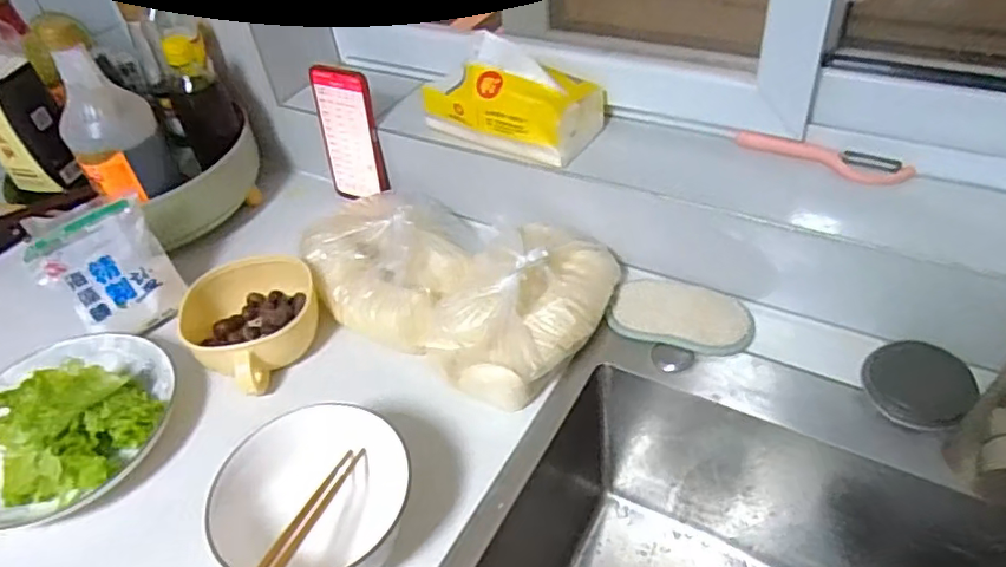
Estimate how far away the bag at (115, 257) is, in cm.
67.4
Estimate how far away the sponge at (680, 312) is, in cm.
64.1
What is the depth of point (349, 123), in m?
0.780
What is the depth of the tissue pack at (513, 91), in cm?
70.6
